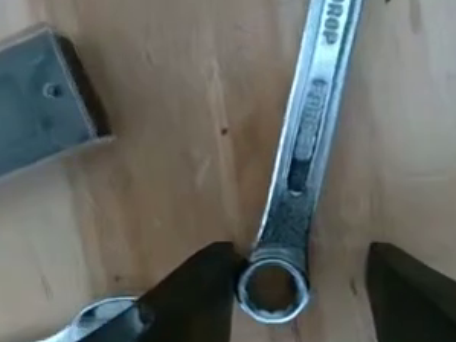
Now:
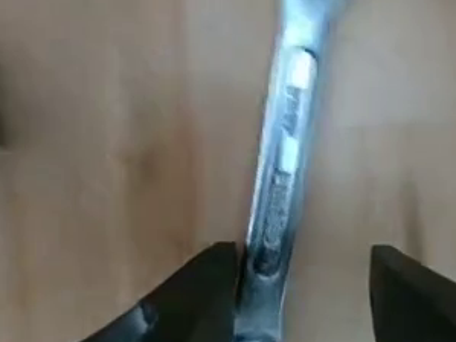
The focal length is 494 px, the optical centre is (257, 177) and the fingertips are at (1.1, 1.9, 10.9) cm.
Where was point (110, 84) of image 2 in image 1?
[207, 58]
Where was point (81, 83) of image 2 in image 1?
[180, 61]
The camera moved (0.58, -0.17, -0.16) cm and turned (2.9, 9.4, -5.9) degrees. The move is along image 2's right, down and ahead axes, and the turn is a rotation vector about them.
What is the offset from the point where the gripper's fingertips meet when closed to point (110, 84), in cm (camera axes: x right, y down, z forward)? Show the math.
Match in image 1: (207, 58)
Lens distortion: small
With the camera's turn undone = (207, 58) rotated by (-2.9, -9.4, 5.9) degrees = (136, 72)
Disparity in x = 136 - 110 = 26 px
Pixels from centre = 136 - 257 = -121 px
Depth = (focal length * move right - pixels from centre * move ahead) / disparity = (494 * 0.58 - (-121) * (-0.16)) / 26 = (286.52 - 19.36) / 26 = 267.16 / 26 = 10.3 cm
Right of the camera = (x - centre x) * depth / focal length = (110 - 257) * 10.3 / 494 = -3.1 cm
Down from the camera = (y - centre y) * depth / focal length = (84 - 177) * 10.3 / 494 = -1.9 cm
From the fingertips = (right, down, depth) - fingertips = (-3.1, -1.9, 10.3) - (1.1, 1.9, 10.9) = (-4.2, -3.8, -0.6) cm
Between the fingers? no
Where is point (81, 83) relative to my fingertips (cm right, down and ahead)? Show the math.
Match in image 1: (180, 61)
Lens distortion: small
With the camera's turn undone = (180, 61) rotated by (-2.9, -9.4, 5.9) degrees = (107, 72)
Disparity in x = 107 - 81 = 26 px
Pixels from centre = 107 - 257 = -150 px
Depth = (focal length * move right - pixels from centre * move ahead) / disparity = (494 * 0.58 - (-150) * (-0.16)) / 26 = (286.52 - 24) / 26 = 262.52 / 26 = 10.1 cm
Right of the camera = (x - centre x) * depth / focal length = (81 - 257) * 10.1 / 494 = -3.6 cm
Down from the camera = (y - centre y) * depth / focal length = (83 - 177) * 10.1 / 494 = -1.9 cm
From the fingertips = (right, down, depth) - fingertips = (-3.6, -1.9, 10.1) - (1.1, 1.9, 10.9) = (-4.7, -3.8, -0.8) cm
Between the fingers? no
